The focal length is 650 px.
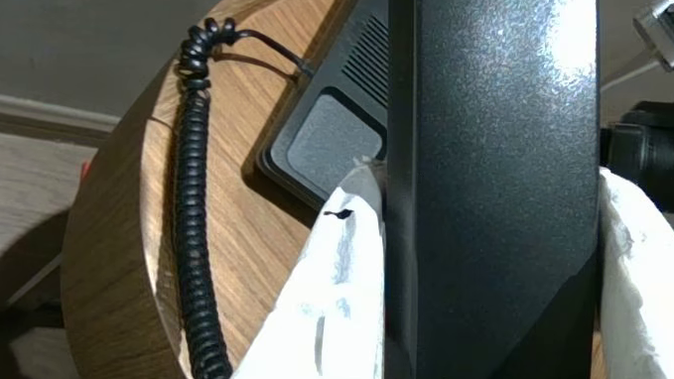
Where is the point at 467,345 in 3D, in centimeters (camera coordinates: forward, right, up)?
(9.6, 2.0, -2.4)

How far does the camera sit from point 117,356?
0.360 meters

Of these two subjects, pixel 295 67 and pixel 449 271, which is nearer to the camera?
pixel 449 271

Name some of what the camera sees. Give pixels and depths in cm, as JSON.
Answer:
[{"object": "phone handset", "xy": [490, 151], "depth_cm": 9.8}]

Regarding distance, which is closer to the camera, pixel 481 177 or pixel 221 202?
pixel 481 177

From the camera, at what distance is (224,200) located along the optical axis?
379 mm

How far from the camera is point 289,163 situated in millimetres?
383

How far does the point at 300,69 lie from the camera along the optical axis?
1.372ft

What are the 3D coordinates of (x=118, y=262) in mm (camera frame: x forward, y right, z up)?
(353, -111, -38)

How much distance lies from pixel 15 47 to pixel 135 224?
491mm

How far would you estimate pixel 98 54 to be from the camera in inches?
30.17

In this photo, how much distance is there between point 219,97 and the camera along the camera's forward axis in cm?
40.1

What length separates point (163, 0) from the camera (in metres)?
0.678

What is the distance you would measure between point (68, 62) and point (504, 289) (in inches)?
30.26

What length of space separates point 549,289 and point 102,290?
31.4cm

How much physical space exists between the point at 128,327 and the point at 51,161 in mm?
652

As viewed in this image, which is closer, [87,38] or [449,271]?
[449,271]

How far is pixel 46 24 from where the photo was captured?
2.316 ft
